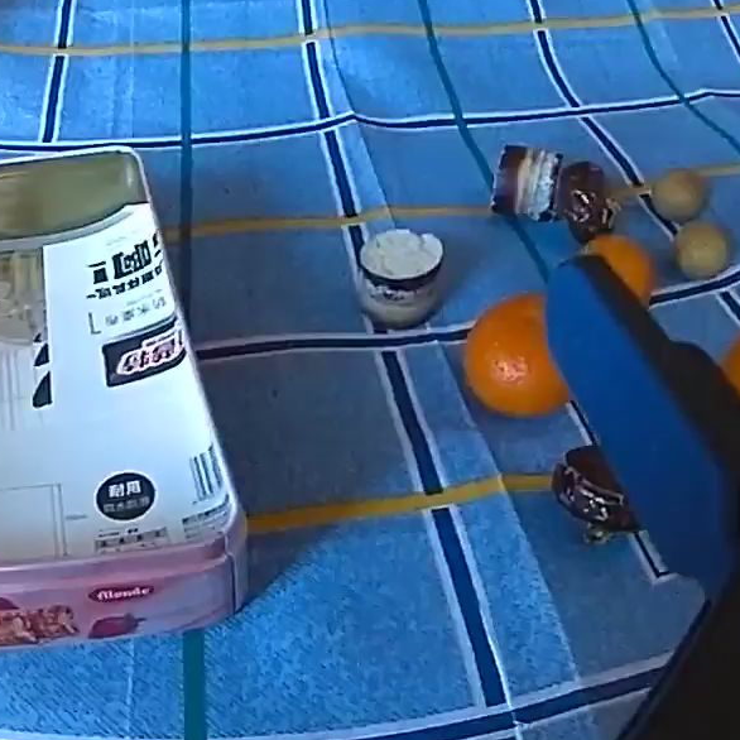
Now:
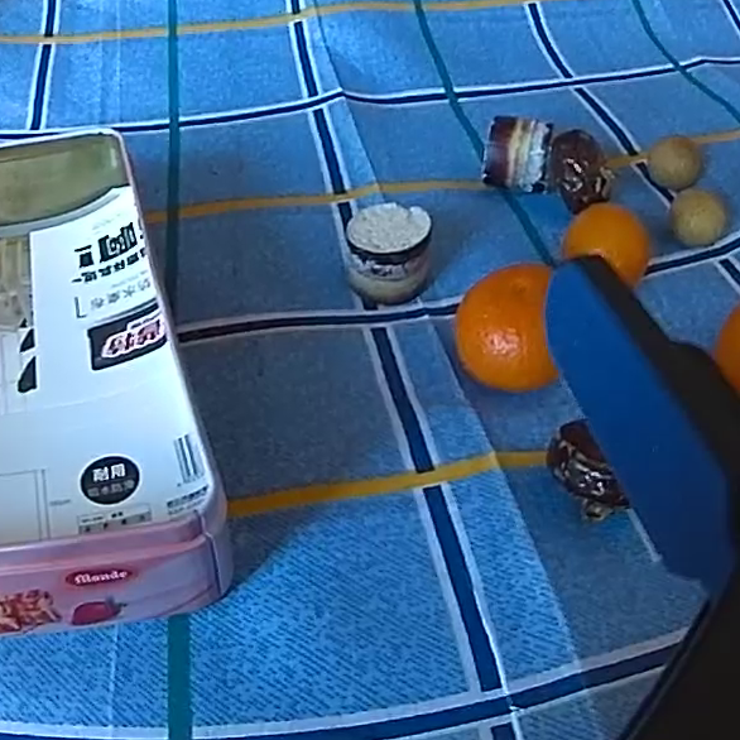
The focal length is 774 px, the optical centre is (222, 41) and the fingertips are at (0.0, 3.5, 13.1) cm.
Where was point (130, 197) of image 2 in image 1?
[147, 215]
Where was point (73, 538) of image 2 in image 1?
[94, 555]
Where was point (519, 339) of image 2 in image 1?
[528, 366]
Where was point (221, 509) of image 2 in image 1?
[242, 529]
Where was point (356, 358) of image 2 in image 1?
[368, 381]
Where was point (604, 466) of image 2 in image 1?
[608, 491]
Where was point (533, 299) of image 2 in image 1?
[541, 326]
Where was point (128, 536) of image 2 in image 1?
[150, 554]
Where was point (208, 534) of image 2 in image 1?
[230, 554]
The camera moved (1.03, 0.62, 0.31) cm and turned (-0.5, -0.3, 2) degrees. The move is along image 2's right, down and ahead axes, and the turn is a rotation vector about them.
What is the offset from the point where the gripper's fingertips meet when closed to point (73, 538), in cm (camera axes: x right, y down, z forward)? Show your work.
Same point in image 1: (94, 555)
Lens distortion: too large to triangulate
Depth ≈ 14.9 cm
Right of the camera ≈ -3.4 cm
Down from the camera ≈ 11.4 cm
From the fingertips = (right, down, depth) − fingertips = (-3.4, 11.4, 14.9) − (0.0, 3.5, 13.1) = (-3.4, 7.9, 1.8) cm
If I closed now, would that point be between the fingertips? no
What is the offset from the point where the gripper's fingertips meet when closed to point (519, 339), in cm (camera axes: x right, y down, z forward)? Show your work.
Same point in image 1: (528, 366)
Lens distortion: too large to triangulate
Depth ≈ 21.9 cm
Right of the camera ≈ 9.4 cm
Down from the camera ≈ 9.4 cm
From the fingertips = (right, down, depth) − fingertips = (9.4, 9.4, 21.9) − (0.0, 3.5, 13.1) = (9.4, 5.9, 8.8) cm
If I closed now, would that point be between the fingertips? no
